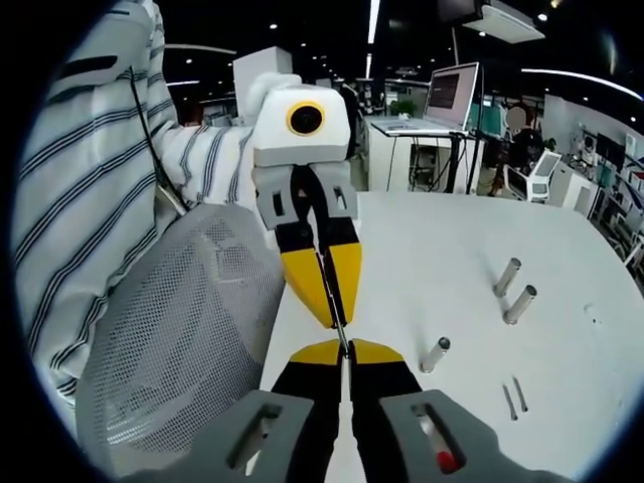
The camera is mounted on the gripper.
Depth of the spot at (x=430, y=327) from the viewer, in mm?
Approximately 235 mm.
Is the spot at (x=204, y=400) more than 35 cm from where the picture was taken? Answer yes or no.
No.
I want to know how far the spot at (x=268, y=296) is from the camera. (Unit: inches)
Approximately 11.9 in.
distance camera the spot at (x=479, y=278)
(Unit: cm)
Approximately 28.7 cm.
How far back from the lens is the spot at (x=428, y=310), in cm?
Approximately 25.6 cm.
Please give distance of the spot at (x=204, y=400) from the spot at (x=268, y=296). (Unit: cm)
Approximately 18.1 cm.
